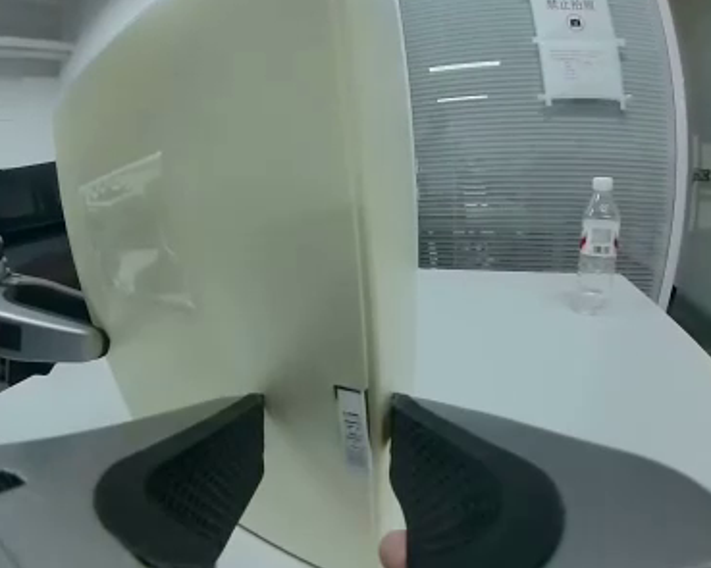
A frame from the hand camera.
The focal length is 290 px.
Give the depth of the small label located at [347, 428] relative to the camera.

9.9 centimeters

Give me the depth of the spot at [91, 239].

12.6 centimeters

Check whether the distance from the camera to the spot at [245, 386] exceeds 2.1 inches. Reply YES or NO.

YES

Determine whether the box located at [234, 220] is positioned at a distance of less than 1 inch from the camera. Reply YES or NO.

NO

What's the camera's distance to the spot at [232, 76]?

7.2 centimeters

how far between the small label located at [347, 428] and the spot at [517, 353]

36.5 centimeters

